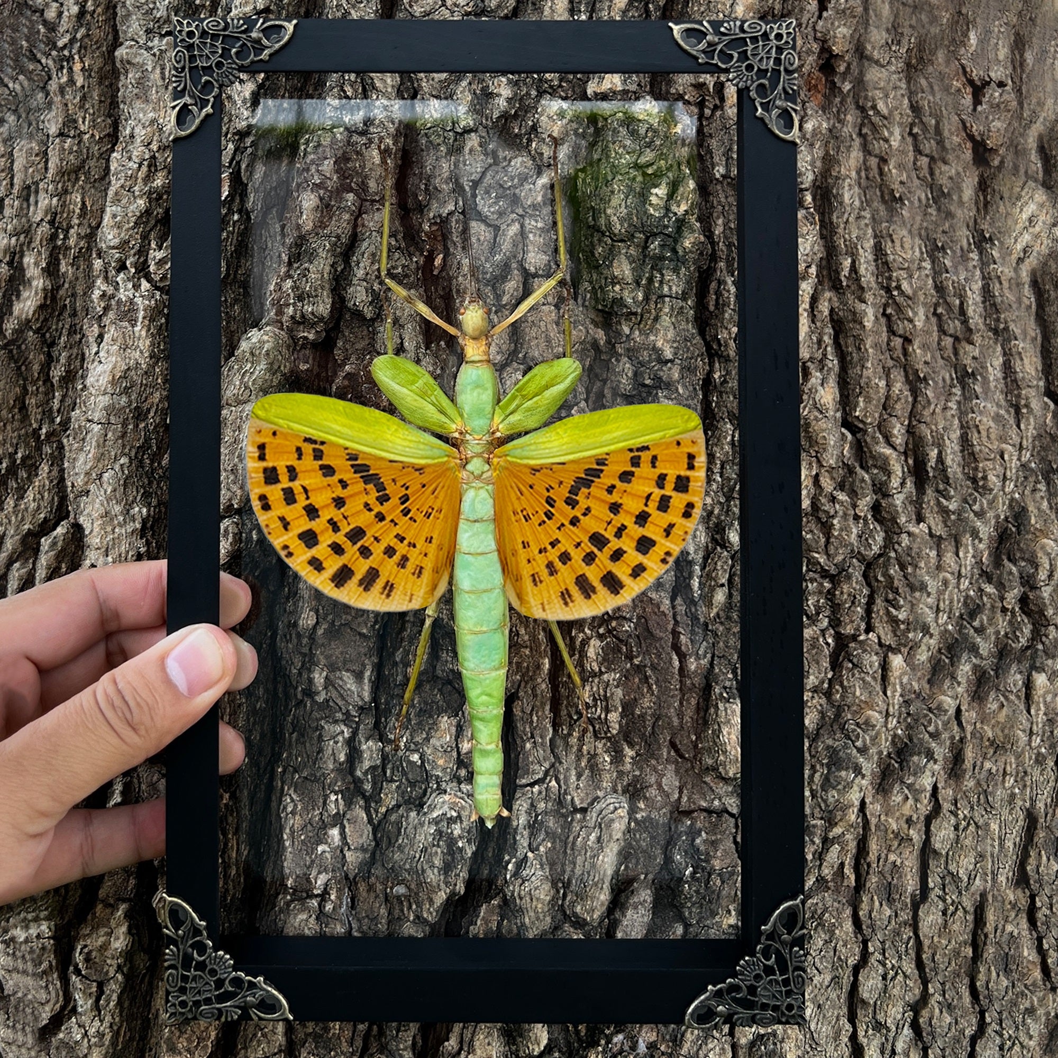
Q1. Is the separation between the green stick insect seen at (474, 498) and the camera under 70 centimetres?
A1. Yes.

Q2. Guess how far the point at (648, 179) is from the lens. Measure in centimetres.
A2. 32.6 centimetres.

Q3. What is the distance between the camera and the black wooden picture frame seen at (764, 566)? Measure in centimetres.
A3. 31.8 centimetres.

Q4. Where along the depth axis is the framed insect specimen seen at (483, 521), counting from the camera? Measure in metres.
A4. 0.325 metres.

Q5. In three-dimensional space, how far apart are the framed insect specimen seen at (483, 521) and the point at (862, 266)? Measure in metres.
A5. 0.135 metres.

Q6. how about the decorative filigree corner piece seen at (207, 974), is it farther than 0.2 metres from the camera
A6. Yes.

